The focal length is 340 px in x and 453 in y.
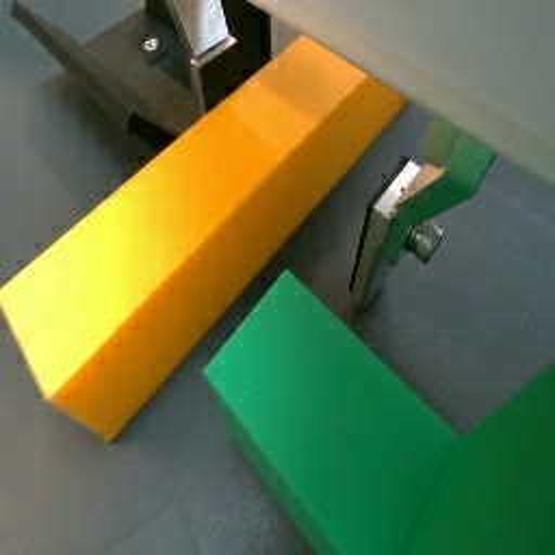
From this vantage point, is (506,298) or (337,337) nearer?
(337,337)

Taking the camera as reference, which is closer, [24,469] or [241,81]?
[24,469]

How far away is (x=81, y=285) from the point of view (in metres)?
0.103

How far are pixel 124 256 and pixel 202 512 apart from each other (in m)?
0.067

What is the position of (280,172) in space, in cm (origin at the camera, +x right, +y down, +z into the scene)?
(0.3, -2.9, 12.4)

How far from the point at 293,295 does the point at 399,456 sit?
0.121 ft

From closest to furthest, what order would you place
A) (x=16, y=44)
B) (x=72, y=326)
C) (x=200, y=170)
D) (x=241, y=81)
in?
1. (x=72, y=326)
2. (x=200, y=170)
3. (x=241, y=81)
4. (x=16, y=44)

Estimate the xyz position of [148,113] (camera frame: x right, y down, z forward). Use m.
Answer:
(-0.059, -0.059, 0.160)

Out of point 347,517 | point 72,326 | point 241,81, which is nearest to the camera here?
point 347,517

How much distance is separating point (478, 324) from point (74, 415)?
143 millimetres

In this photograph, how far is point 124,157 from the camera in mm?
183

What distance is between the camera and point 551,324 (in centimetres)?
12.9

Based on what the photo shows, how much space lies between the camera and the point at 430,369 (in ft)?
0.407

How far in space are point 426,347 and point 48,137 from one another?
0.215 metres

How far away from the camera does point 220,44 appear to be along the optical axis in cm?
13.9

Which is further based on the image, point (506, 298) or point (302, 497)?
point (506, 298)

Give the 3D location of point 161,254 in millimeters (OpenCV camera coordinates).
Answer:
(-35, -5, 107)

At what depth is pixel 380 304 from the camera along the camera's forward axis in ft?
0.448

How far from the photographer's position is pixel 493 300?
0.442 ft

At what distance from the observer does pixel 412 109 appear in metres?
0.187

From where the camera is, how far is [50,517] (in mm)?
110

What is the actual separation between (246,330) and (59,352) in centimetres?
5.4

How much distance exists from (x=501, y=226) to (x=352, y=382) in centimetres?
11.7
